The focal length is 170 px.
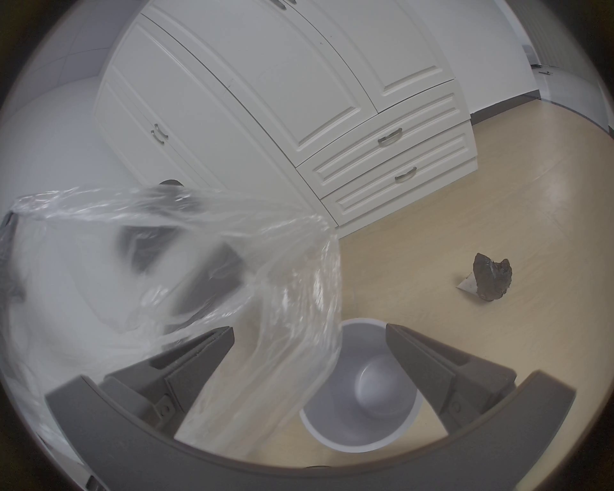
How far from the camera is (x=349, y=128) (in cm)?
54.3

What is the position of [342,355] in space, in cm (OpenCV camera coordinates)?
(8.1, 25.7, 34.1)

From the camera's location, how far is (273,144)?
23.96 inches

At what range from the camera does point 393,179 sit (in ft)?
2.153

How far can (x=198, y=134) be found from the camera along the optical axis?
1.875ft

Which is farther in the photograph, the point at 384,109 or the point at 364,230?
the point at 364,230

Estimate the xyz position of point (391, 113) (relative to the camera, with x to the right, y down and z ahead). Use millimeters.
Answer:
(314, -496, 479)

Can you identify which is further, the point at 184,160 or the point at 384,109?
the point at 184,160

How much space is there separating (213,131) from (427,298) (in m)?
1.018

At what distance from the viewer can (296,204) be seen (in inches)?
30.89

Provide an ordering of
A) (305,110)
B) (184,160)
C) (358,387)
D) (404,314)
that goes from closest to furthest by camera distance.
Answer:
1. (358,387)
2. (404,314)
3. (305,110)
4. (184,160)

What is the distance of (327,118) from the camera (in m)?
0.529

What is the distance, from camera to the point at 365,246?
2.480ft

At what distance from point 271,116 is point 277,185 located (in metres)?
0.296

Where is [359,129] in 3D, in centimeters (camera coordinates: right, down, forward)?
(20.0, -44.2, 53.9)

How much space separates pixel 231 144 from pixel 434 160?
0.885 m

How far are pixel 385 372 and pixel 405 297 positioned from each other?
9.39 inches

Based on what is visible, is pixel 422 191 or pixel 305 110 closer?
pixel 305 110

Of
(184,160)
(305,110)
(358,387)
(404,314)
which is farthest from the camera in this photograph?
(184,160)

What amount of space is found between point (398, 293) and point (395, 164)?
0.519m

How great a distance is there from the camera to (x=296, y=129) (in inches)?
22.32

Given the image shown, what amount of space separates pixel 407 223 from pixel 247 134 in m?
0.784

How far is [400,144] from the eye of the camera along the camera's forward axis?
54.7 cm
